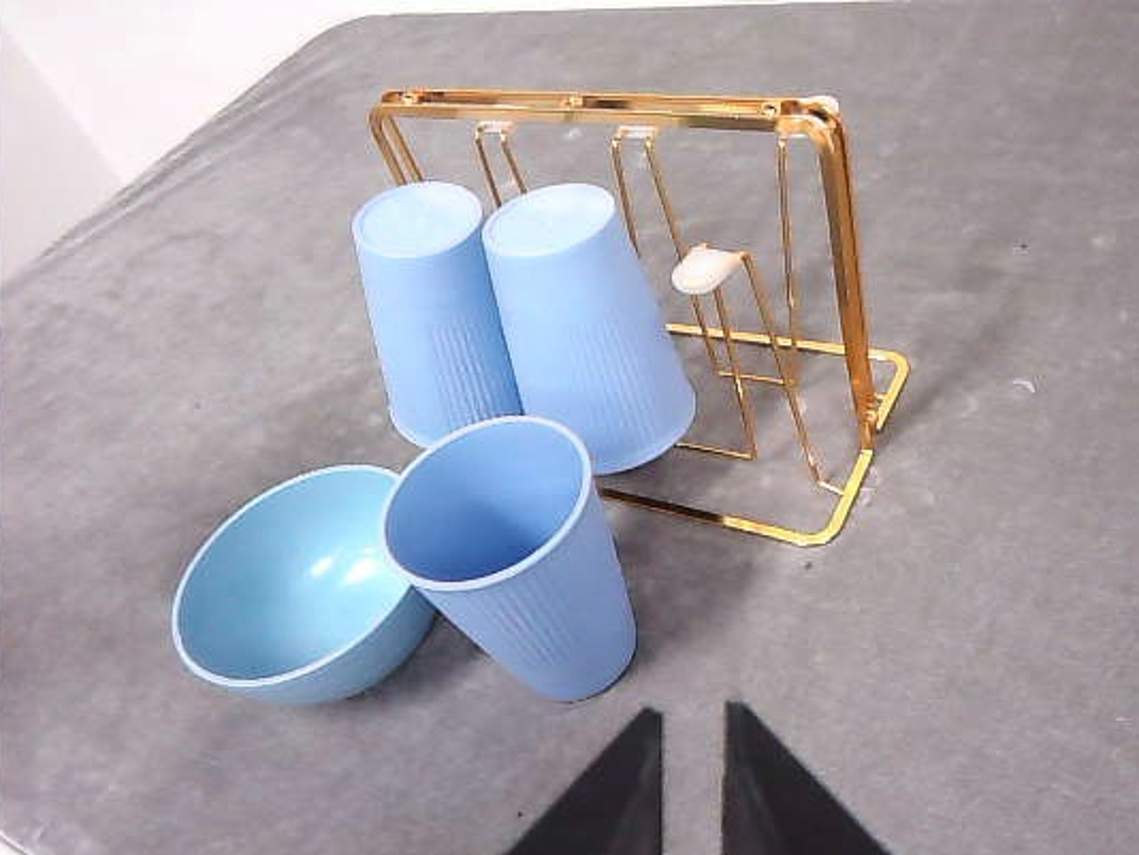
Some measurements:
The length of the cup located at column 493, row 521 is about 117 millimetres.
The true width of the cup located at column 493, row 521 is 71 millimetres.
Seen from the camera, of the bowl located at column 295, row 608 and the cup located at column 493, row 521 the further one is the bowl.
